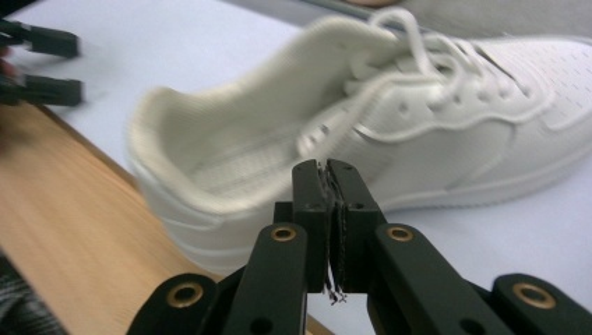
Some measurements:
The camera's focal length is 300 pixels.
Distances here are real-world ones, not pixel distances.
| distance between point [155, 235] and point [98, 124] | 119 mm. |
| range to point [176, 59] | 300 mm. |
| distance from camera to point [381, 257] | 66 mm. |
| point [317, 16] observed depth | 316 mm. |
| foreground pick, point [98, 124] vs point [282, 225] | Point [282, 225]. |
